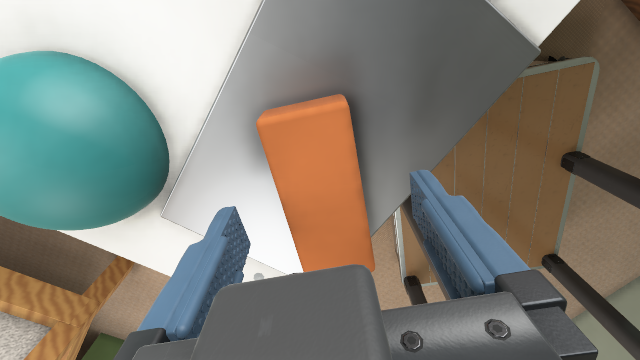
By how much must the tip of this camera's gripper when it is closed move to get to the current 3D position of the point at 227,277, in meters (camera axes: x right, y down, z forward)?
(-0.045, 0.028, -0.028)

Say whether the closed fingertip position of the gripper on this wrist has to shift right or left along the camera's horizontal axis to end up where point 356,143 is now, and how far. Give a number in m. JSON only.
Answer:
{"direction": "right", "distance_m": 0.020}

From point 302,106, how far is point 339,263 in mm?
105

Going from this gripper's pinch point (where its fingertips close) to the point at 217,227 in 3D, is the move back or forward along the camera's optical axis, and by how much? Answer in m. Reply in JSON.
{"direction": "back", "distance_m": 0.020}

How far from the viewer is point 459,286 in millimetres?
101

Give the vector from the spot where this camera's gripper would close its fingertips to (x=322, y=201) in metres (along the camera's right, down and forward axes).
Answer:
(-0.001, -0.004, 0.010)

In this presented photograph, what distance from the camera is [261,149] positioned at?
0.586ft

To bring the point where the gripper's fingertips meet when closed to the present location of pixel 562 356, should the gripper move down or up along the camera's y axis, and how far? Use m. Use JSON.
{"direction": "down", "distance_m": 0.021}

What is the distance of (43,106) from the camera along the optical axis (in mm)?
134

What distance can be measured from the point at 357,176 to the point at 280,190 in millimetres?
45

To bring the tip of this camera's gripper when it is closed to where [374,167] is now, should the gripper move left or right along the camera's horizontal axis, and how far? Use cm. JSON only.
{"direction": "right", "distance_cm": 3.3}

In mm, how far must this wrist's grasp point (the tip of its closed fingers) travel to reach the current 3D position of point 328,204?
11

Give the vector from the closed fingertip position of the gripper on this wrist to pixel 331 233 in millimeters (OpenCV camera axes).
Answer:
(4, 17, 21)

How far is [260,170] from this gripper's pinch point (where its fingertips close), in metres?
0.055

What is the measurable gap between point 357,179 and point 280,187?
44 mm

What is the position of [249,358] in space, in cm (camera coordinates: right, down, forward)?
(-1.0, 2.6, 4.2)

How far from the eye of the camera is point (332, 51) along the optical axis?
0.153 meters

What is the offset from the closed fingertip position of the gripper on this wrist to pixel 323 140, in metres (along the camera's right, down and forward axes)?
(-0.001, -0.038, -0.007)

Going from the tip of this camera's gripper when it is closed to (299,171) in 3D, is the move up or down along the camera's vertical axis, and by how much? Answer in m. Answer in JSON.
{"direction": "up", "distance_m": 0.022}

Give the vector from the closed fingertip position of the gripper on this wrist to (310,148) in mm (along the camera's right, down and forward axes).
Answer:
(-8, -34, -5)
